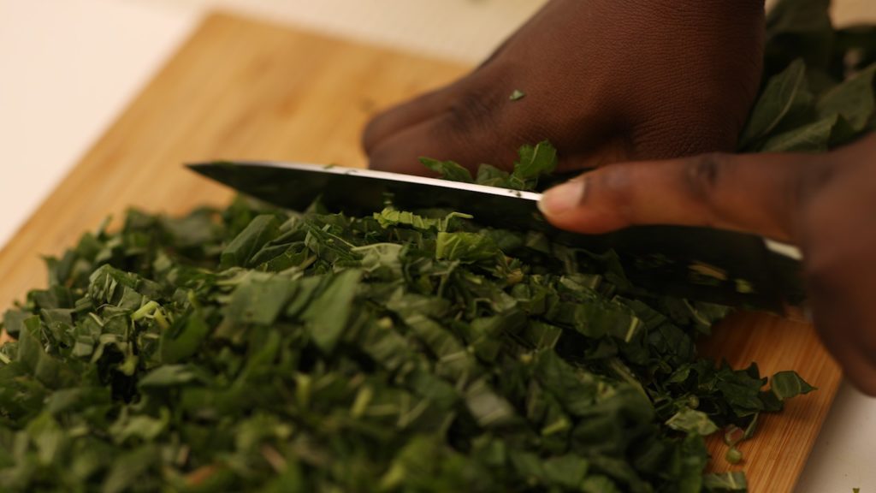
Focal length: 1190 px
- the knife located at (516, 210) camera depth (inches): 13.2
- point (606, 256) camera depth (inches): 13.2
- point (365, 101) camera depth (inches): 18.9
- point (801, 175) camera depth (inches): 11.1
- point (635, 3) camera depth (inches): 14.1
